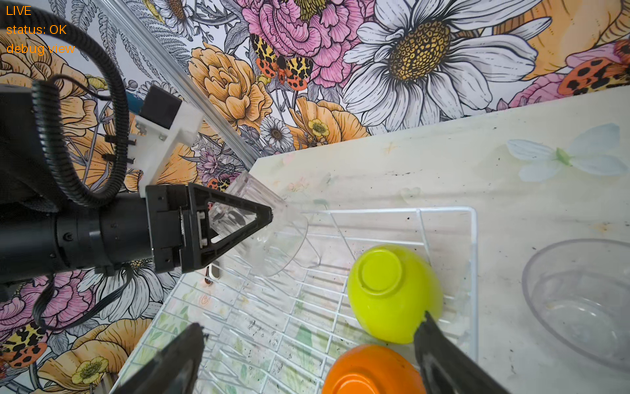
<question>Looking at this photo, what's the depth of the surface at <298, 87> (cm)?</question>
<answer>55cm</answer>
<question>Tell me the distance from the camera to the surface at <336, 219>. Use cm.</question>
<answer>44cm</answer>
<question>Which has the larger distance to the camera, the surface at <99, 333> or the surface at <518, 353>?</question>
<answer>the surface at <99, 333></answer>
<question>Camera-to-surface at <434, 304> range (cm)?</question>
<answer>24cm</answer>
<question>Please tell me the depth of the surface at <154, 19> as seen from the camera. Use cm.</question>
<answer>57cm</answer>
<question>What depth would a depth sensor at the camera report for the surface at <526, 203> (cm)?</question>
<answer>28cm</answer>
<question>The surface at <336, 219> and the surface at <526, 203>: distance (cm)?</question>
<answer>28cm</answer>
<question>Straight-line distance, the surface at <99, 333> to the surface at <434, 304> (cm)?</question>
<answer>78cm</answer>
